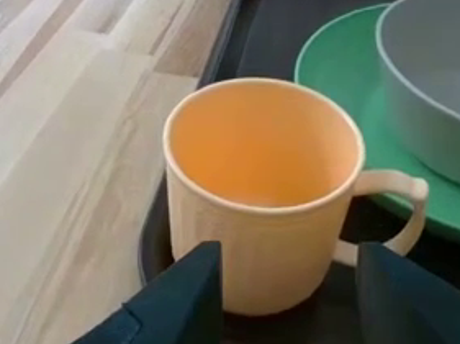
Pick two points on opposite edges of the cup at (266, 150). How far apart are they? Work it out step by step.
Actual size ≈ 10.1 cm
Edges: (232, 79), (325, 272)
Size in pixels = √((325 - 232)² + (272 - 79)²) = 214 px
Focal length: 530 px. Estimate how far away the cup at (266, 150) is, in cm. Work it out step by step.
Distance from the camera = focal length × actual size / size in pixels = 530 × 10.1 / 214 = 25.0 cm
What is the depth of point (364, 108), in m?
0.387
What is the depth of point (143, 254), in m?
0.267
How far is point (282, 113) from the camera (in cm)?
26.1
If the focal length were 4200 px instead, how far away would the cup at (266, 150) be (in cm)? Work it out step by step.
Distance from the camera = focal length × actual size / size in pixels = 4200 × 10.1 / 214 = 198.2 cm
